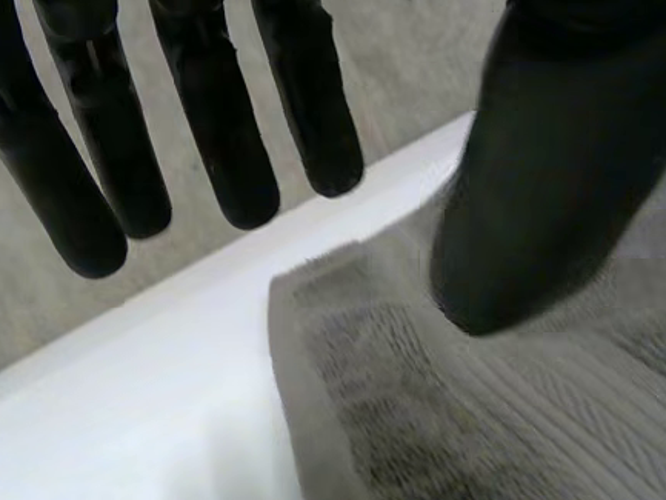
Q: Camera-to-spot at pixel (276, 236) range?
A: 65.0cm or so.
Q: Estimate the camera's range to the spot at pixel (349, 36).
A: 71.5cm from the camera.
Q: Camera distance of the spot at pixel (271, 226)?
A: It's about 69.6cm away.
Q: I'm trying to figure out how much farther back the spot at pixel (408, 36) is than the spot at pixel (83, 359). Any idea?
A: The spot at pixel (408, 36) sits 19.9cm further back.
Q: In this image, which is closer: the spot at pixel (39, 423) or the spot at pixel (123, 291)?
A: That would be the spot at pixel (39, 423).
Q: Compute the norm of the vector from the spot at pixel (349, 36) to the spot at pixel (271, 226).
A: I get 23.7cm.
